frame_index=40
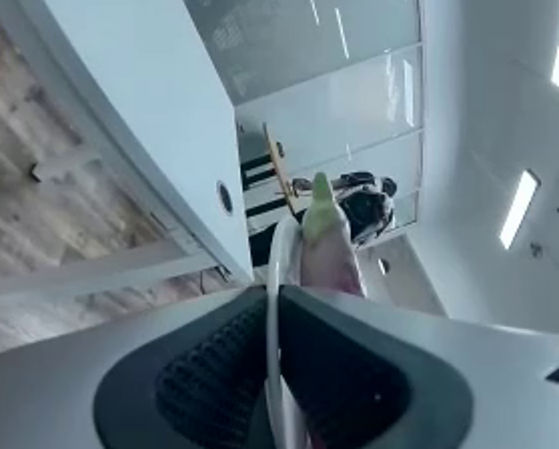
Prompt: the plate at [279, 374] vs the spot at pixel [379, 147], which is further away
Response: the spot at pixel [379, 147]

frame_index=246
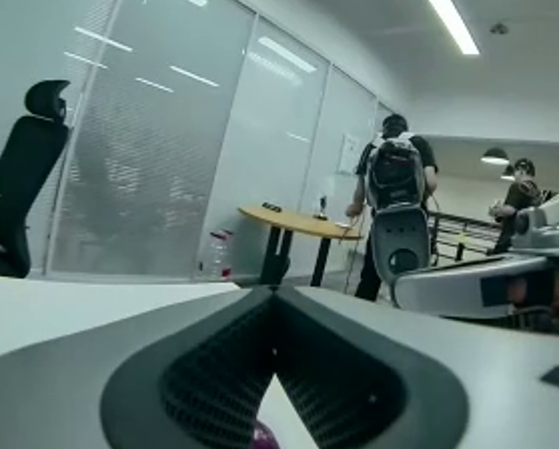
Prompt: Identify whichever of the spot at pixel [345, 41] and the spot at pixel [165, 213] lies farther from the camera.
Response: the spot at pixel [345, 41]

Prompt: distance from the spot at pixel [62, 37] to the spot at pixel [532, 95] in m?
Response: about 4.96 m

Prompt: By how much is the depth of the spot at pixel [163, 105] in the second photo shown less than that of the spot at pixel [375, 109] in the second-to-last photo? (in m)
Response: 0.96 m

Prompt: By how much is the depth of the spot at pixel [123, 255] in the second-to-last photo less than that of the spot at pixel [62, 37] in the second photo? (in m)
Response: 0.80 m

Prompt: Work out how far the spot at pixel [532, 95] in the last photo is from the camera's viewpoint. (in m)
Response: about 3.04 m

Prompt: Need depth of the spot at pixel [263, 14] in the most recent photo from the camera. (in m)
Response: about 2.19 m

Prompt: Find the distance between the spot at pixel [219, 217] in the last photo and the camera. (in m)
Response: about 2.49 m

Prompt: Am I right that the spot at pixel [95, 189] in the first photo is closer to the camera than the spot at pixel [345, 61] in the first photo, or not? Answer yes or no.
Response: yes

